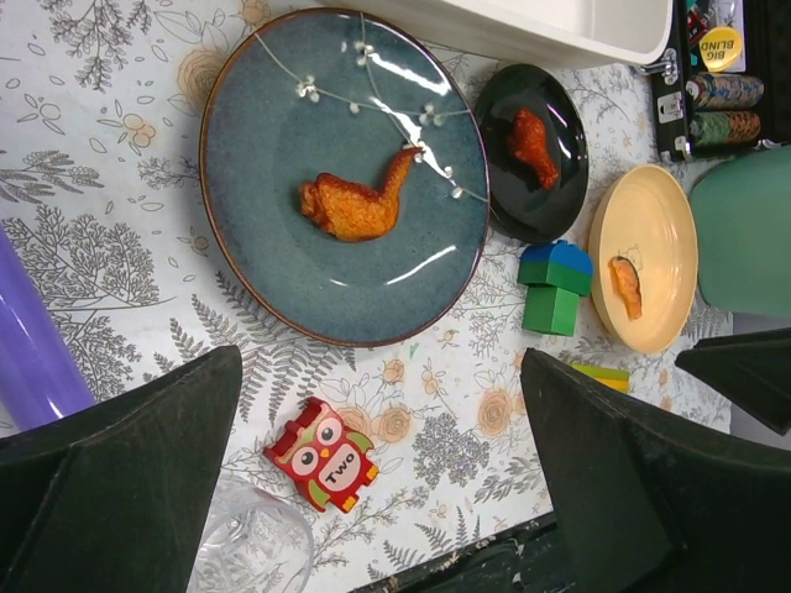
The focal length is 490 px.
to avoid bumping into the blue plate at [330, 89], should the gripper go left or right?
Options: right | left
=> right
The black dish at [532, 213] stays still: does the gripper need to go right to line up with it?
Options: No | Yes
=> Yes
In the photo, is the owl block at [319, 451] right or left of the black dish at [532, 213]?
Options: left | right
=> left
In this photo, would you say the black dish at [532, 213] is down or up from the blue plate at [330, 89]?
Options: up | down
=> down
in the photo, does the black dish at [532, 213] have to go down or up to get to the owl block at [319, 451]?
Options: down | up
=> down
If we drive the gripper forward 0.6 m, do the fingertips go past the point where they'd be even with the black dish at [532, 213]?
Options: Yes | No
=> Yes
